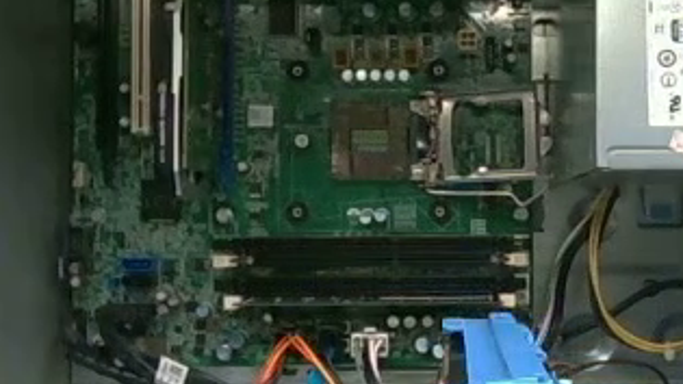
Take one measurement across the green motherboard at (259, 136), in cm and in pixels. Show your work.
True size ≈ 24.0 cm
Edge pixels: (75, 133), (532, 142)
Size in pixels = √((532 − 75)² + (142 − 133)²) = 457 px
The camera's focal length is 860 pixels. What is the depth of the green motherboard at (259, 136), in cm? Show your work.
Distance from the camera = focal length × true size ÷ size in pixels = 860 × 24.0 ÷ 457 = 45.2 cm
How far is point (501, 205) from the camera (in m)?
0.455
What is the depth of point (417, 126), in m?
0.455
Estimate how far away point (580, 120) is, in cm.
35.5
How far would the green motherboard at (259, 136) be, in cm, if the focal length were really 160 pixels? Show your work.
Distance from the camera = focal length × true size ÷ size in pixels = 160 × 24.0 ÷ 457 = 8.4 cm
